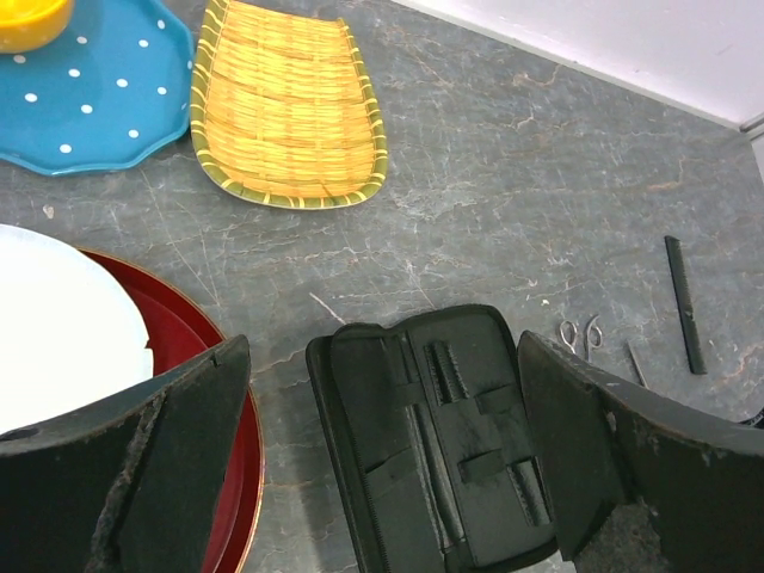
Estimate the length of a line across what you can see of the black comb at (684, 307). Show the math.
Physical span ≈ 18.1 cm
Edge pixels: (670, 237), (699, 374)
Apparent span = √((699 - 670)² + (374 - 237)²) = 140 px
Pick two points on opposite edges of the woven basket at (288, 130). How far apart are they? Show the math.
Physical span ≈ 16.6 cm
Edge pixels: (191, 92), (382, 125)
Apparent span = √((382 - 191)² + (125 - 92)²) = 194 px
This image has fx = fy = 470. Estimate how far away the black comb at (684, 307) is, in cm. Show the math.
Distance = focal length · physical span / apparent span = 470 · 18.1 / 140 = 60.8 cm
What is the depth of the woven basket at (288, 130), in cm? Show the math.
Distance = focal length · physical span / apparent span = 470 · 16.6 / 194 = 40.2 cm
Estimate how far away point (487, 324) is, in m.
0.434
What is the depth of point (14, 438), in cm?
7.3
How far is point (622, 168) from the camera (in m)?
0.625
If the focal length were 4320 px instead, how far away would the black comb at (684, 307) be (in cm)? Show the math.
Distance = focal length · physical span / apparent span = 4320 · 18.1 / 140 = 558.5 cm
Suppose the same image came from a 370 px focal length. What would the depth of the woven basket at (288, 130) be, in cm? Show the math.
Distance = focal length · physical span / apparent span = 370 · 16.6 / 194 = 31.7 cm
